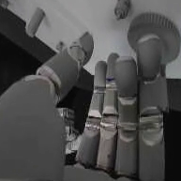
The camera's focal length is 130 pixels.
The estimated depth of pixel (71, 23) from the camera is 18.2 cm.
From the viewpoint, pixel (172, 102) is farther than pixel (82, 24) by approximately 8.0 cm.
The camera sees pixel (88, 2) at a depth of 13.9 cm.
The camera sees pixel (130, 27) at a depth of 13.6 cm.
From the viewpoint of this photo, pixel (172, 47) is 12.1 cm away.
